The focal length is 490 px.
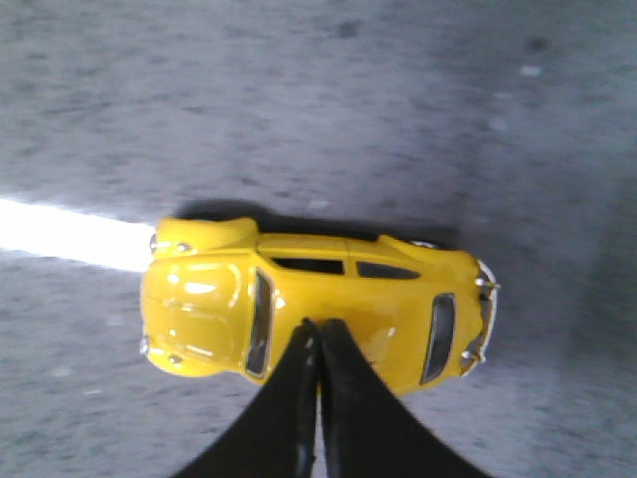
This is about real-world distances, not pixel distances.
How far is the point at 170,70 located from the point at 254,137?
0.032 meters

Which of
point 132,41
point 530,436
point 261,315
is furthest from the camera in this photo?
point 530,436

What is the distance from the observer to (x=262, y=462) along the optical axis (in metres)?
0.064

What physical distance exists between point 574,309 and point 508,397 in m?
0.039

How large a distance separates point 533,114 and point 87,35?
14.1 cm

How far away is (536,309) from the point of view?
0.170 metres

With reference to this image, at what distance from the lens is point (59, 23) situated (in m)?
0.146

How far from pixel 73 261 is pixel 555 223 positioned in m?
0.159

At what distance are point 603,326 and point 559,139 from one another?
0.068 meters

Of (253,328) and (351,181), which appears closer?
(253,328)

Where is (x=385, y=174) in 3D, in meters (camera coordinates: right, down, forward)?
(0.021, -0.018, 0.159)

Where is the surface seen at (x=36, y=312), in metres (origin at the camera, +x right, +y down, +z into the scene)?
(-0.093, 0.027, 0.160)

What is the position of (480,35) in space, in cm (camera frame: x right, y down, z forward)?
(4.9, -6.0, 15.3)

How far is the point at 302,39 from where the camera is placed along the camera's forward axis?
151mm

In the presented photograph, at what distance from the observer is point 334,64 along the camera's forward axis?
152 mm

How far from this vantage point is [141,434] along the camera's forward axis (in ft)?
0.556

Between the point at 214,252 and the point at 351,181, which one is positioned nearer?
the point at 214,252

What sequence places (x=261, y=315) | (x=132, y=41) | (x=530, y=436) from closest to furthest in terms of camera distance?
(x=261, y=315)
(x=132, y=41)
(x=530, y=436)

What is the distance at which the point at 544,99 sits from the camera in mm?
157

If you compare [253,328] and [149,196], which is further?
[149,196]

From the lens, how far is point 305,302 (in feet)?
0.409

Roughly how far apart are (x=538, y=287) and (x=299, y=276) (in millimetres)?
92

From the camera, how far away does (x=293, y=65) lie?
0.152 m
